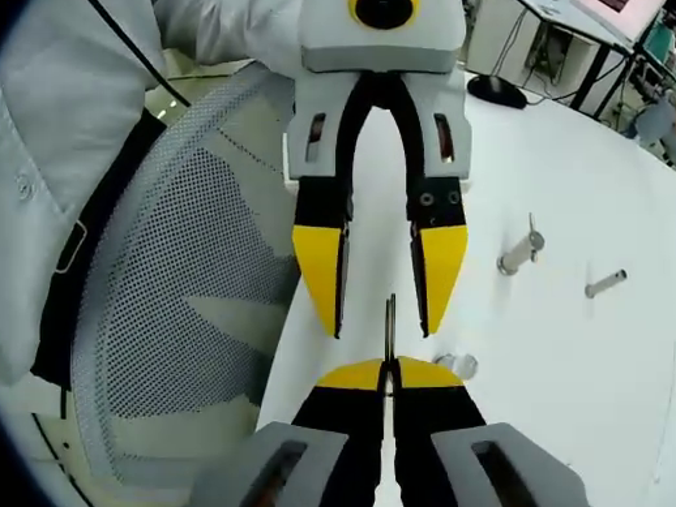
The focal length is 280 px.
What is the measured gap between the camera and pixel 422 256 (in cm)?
10.7

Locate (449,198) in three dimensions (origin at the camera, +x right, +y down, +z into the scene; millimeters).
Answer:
(46, -23, 107)

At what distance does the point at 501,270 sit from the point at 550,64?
241.5 centimetres

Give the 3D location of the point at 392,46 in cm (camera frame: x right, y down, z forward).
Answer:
(2.0, -9.0, 9.4)

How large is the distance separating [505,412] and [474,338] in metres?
0.09

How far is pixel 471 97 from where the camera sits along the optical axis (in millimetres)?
363

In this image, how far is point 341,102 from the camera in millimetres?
117

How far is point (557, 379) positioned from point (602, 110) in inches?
75.96

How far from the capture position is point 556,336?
214mm

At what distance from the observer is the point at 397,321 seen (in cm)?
24.8

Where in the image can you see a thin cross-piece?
(530, 231)

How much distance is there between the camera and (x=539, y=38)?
1200mm

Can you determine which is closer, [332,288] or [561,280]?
[332,288]

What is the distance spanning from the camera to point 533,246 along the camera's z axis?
0.636ft

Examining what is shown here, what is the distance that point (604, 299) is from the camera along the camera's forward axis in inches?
8.48

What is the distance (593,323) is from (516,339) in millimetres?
115

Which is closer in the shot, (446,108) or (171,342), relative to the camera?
(446,108)
